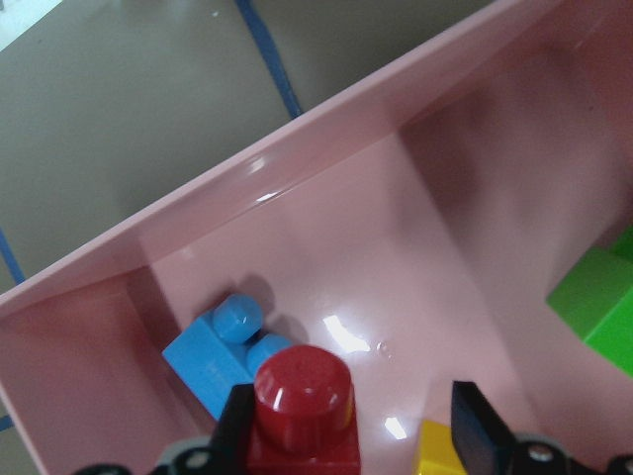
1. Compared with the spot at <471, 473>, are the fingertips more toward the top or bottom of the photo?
The fingertips are nearer the top of the photo than the spot at <471, 473>.
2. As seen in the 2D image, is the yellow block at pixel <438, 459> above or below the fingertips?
In the 2D image, the yellow block at pixel <438, 459> is below the fingertips.
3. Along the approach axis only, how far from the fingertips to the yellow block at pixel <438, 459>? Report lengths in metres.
About 0.088 m, forward only.
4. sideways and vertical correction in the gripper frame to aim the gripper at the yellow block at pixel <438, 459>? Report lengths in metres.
Move the gripper 0.055 m to the right and 0.076 m down.
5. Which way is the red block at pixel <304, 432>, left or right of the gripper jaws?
The red block at pixel <304, 432>? left.
